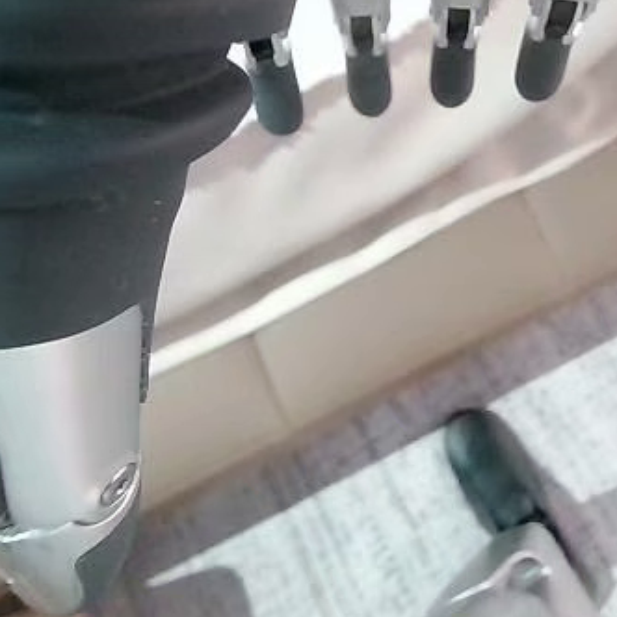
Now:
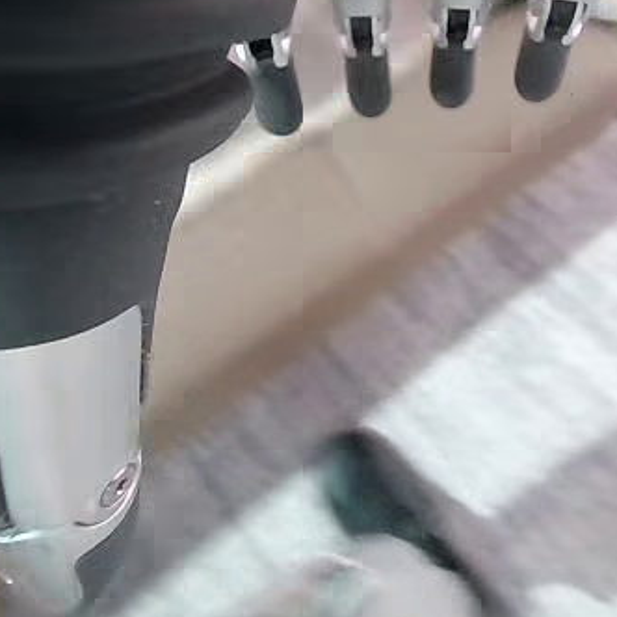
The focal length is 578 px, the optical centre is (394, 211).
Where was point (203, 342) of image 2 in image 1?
[420, 363]
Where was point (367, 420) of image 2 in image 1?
[492, 405]
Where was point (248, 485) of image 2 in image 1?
[394, 442]
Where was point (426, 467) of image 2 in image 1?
[538, 451]
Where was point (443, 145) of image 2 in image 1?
out of view
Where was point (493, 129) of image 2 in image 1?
out of view
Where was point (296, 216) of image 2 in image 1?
[504, 276]
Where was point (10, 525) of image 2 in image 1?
on the gripper
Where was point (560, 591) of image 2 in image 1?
out of view
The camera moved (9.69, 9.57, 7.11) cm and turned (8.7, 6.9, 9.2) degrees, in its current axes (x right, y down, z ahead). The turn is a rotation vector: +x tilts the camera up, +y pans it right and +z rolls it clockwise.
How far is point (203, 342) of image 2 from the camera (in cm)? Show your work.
Match in image 1: (420, 363)
Lens distortion: small
Corrected for the turn = (420, 363) rotated by (-8.7, -6.9, -9.2) degrees = (383, 460)
Shift in x = 383 - 203 = 180 px
Pixels from centre = 383 - 394 = -11 px
Depth = (focal length · move right - pixels from centre · move ahead) / shift = (578 · 9.69 - (-11) · 7.11) / 180 = (5600.82 - (-78.21)) / 180 = 5679.03 / 180 = 31.6 cm
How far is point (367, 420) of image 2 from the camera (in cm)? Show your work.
Match in image 1: (492, 405)
Lens distortion: small
Corrected for the turn = (492, 405) rotated by (-8.7, -6.9, -9.2) degrees = (464, 490)
Shift in x = 464 - 367 = 97 px
Pixels from centre = 464 - 394 = 70 px
Depth = (focal length · move right - pixels from centre · move ahead) / shift = (578 · 9.69 - 70 · 7.11) / 97 = (5600.82 - 497.7) / 97 = 5103.12 / 97 = 52.6 cm
